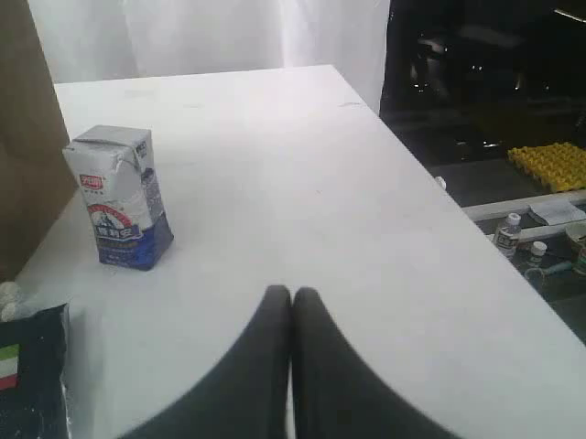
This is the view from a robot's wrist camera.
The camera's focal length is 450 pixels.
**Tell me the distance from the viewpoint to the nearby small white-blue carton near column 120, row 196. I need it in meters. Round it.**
0.32 meters

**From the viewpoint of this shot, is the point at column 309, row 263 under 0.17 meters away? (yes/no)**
no

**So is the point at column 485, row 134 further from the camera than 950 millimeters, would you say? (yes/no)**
yes

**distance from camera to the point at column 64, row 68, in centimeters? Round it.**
74 centimeters

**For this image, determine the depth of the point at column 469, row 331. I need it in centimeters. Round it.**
30 centimeters

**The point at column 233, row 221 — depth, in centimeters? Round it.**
40 centimeters

